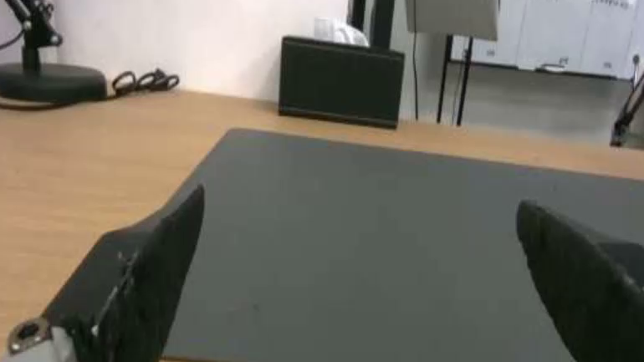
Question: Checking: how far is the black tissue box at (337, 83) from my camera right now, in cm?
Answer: Approx. 67.7 cm

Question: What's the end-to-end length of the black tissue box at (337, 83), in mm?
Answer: Approx. 200 mm

